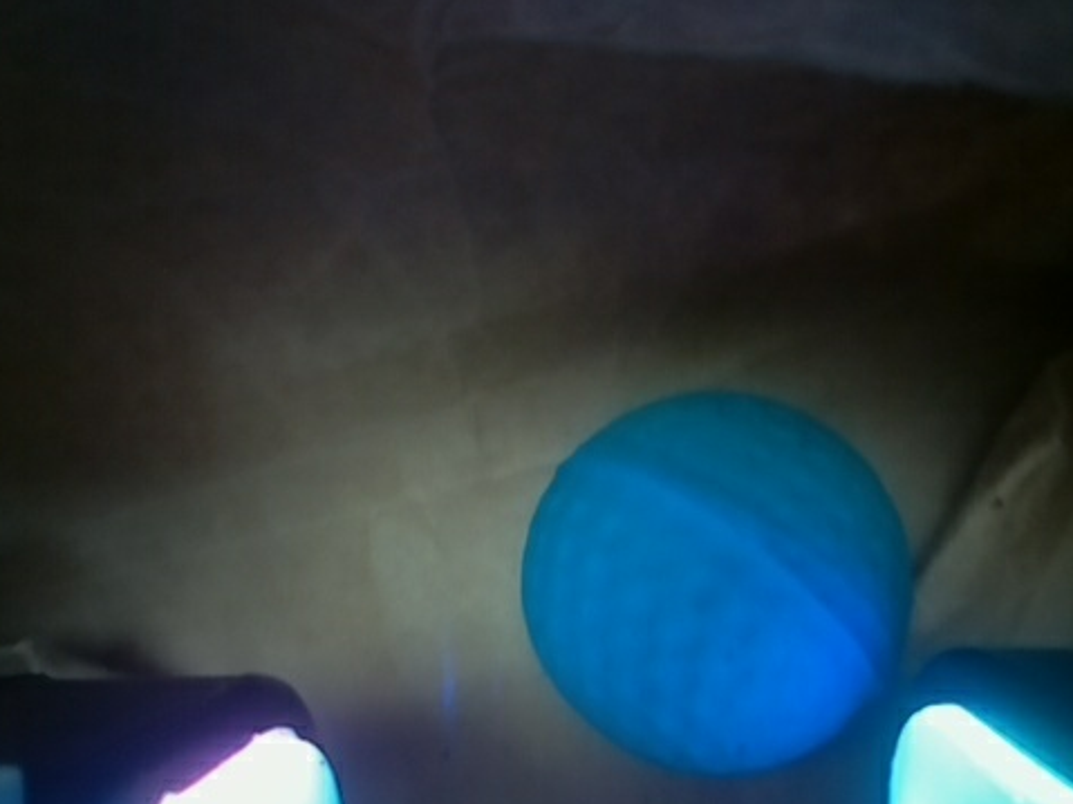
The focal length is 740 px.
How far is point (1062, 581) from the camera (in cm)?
9.1
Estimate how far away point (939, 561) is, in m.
0.09
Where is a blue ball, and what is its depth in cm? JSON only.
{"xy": [713, 578], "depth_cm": 6.4}
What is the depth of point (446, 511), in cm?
10.3
